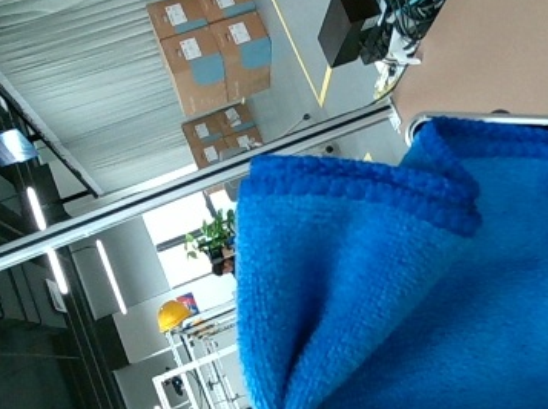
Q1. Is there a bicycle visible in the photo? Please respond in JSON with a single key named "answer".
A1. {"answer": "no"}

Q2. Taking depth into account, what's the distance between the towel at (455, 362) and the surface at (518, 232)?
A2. 4.1 cm

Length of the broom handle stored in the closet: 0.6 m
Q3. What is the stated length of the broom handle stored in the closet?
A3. The stated length of the broom handle is 0.6 m.

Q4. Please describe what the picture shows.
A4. The picture shows a tilted view of an indoor workspace with a blue cloth in the foreground, and cardboard boxes, a potted plant and a yellow hard hat in the background.

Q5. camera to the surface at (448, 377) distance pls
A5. 15.5 cm

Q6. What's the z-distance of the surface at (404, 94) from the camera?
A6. 129.6 cm

